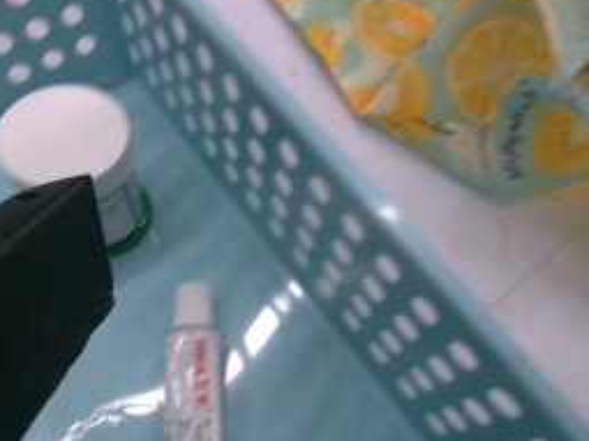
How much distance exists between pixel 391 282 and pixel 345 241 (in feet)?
0.064

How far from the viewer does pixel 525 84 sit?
18.3cm

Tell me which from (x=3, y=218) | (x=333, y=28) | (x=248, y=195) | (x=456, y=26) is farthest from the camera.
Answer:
(x=333, y=28)

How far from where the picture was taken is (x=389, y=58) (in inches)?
9.99

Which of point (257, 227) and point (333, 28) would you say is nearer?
point (257, 227)

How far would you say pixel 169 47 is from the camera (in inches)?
7.34

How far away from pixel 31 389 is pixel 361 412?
135mm

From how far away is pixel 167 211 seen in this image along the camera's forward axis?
21.4 cm

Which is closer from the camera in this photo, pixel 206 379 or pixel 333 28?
pixel 206 379

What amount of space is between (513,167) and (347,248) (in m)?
0.105

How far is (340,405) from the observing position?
7.16 inches

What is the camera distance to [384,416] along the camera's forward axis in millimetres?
180

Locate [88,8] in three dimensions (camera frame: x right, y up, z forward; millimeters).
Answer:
(-84, 87, 213)

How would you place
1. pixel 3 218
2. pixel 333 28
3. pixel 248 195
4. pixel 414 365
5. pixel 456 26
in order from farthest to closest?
pixel 333 28 > pixel 456 26 > pixel 248 195 > pixel 414 365 > pixel 3 218

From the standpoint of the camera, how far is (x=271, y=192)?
176 millimetres

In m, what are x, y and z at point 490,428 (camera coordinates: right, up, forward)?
(0.054, -0.057, 0.132)

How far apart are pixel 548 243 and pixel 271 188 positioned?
0.436ft

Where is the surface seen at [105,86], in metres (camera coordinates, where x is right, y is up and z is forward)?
(-0.088, 0.062, 0.241)

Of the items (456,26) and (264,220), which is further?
(456,26)

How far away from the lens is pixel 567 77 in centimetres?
16.1

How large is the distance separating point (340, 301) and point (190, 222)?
7.6cm

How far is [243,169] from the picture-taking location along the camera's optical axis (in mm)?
187

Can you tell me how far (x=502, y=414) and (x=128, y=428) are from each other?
0.125m
